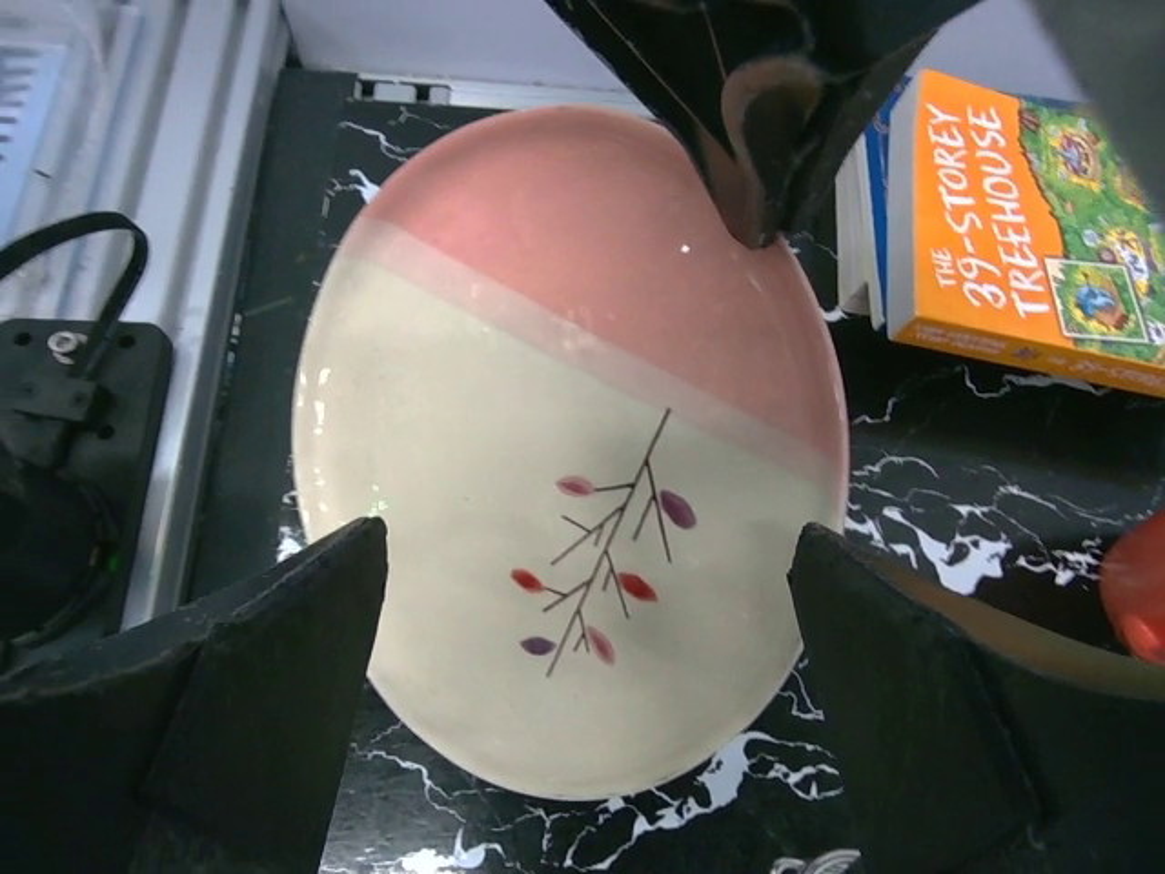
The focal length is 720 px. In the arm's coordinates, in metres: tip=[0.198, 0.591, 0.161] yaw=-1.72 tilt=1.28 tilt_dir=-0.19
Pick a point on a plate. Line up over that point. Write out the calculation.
Plate: at (576, 392)
Where the gripper would land: (540, 636)
Error right in the picture: about 0.002 m
Error up in the picture: about 0.050 m
Picture right, in the arm's axes = (cos(yaw), sin(yaw)) = (cos(-1.72), sin(-1.72)) = (-0.149, -0.989)
Picture up, in the arm's axes = (-sin(yaw), cos(yaw)) = (0.989, -0.149)
Move = error right * picture right + error up * picture up = 0.002 * (-0.149, -0.989) + 0.050 * (0.989, -0.149) = (0.049, -0.009) m
Goal = tip + move = (0.198, 0.591) + (0.049, -0.009) = (0.247, 0.582) m
Length of the move = sqrt(0.049^2 + (-0.009)^2) = 0.050 m
Lined up before moving (within 0.02 m)? 0.050 >= 0.02, so no
